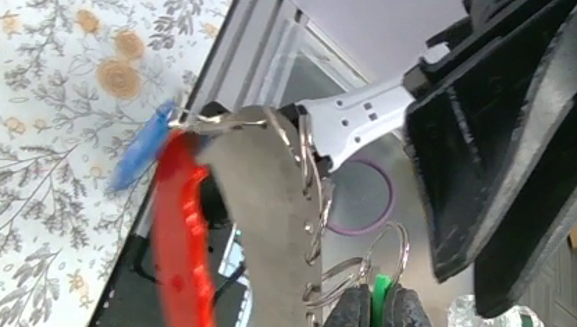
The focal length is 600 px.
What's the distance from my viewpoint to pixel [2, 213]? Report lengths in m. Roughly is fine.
0.47 meters
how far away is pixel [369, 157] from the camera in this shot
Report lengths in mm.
784 millimeters
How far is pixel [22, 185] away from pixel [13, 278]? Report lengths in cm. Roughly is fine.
7 centimeters
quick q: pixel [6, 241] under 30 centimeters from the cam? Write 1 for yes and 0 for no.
0
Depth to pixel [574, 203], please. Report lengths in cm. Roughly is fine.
19 centimeters
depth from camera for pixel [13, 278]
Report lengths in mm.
462 millimeters
